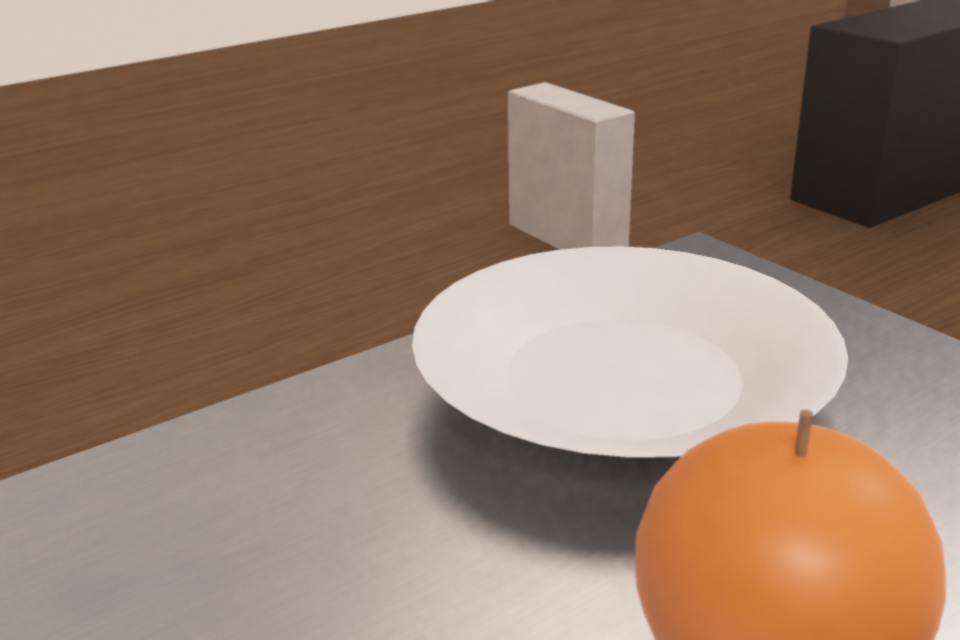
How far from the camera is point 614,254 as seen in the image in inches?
16.08

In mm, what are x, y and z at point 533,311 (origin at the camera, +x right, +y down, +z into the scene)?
(20, -3, 389)

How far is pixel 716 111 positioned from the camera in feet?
12.071

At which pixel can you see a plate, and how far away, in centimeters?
(627,349), 37.3 centimeters

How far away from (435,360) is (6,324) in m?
2.311

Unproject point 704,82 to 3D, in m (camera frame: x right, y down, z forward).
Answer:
(0.845, -0.894, 4.003)

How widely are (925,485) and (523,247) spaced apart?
7.902 feet

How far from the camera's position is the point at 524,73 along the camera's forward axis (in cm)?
417.9

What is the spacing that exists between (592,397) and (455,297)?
66 mm

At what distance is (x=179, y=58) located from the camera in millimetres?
4526

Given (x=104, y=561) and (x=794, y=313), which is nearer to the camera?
(x=104, y=561)

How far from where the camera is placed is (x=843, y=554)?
203 millimetres

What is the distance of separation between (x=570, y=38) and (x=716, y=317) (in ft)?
14.686

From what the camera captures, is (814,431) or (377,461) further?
(377,461)

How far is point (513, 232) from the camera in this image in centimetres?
279.0

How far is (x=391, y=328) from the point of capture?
2.337m

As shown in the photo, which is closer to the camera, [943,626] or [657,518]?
[657,518]

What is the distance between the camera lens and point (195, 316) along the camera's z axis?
2.411m
